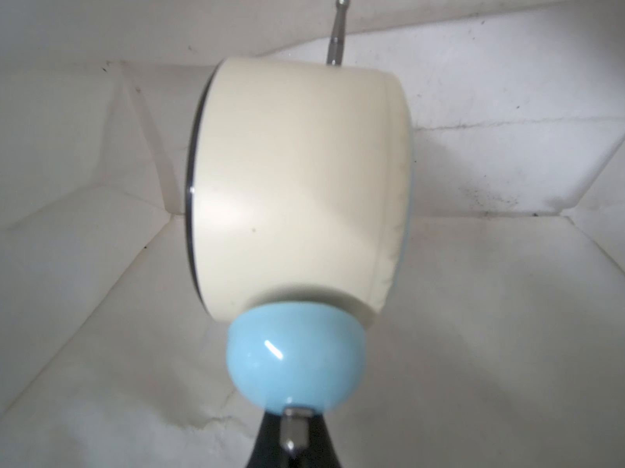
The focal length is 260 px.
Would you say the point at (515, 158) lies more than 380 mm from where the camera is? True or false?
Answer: False.
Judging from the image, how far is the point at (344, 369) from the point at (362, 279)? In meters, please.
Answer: 0.019 m.
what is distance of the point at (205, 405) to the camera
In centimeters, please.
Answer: 12.9 cm.
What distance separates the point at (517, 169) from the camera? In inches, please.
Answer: 6.5 in.
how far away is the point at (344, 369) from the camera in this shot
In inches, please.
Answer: 2.3 in.
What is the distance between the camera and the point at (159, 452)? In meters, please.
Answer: 0.110 m.
